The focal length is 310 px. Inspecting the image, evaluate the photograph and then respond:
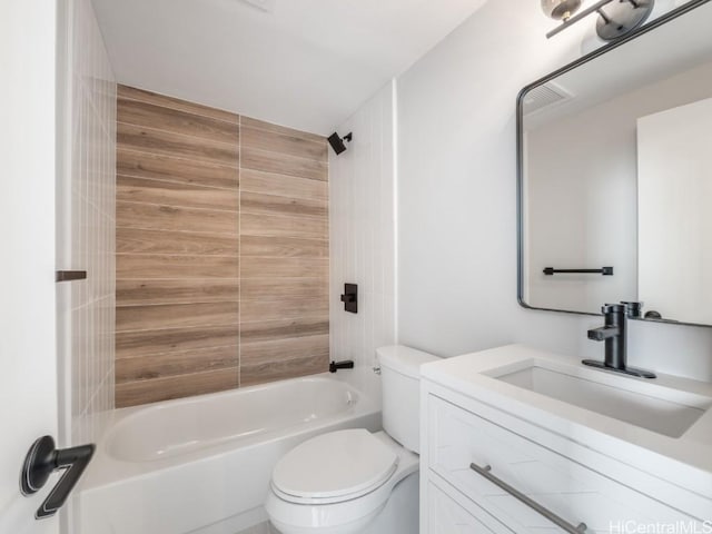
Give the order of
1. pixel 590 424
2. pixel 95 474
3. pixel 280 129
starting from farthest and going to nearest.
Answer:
1. pixel 280 129
2. pixel 95 474
3. pixel 590 424

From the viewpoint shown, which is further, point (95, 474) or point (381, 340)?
point (381, 340)

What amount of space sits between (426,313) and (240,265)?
1.30 m

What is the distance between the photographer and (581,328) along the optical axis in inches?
37.9

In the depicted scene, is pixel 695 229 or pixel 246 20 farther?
pixel 246 20

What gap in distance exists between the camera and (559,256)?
1.02 meters

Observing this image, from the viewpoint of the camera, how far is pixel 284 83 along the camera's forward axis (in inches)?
69.9

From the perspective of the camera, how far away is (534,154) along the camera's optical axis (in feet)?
3.57

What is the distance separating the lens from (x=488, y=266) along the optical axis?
123 cm

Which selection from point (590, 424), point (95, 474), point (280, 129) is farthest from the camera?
point (280, 129)

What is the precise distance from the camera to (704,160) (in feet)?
2.37

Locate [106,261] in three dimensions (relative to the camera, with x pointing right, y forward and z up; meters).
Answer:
(-1.24, 1.52, 0.02)

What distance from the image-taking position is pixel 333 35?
1401mm

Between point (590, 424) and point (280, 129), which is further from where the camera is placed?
point (280, 129)

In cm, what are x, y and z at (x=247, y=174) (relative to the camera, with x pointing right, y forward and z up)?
(-75, 213, 64)

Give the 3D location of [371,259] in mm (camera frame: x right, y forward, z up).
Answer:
(94, 1929, 45)

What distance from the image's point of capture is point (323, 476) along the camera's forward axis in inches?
41.9

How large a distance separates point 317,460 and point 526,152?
1.37 meters

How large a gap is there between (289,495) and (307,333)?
137cm

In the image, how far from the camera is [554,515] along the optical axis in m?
0.56

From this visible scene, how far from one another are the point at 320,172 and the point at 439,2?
4.50 feet

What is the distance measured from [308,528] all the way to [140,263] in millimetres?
1642

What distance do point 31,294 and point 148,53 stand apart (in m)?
1.65
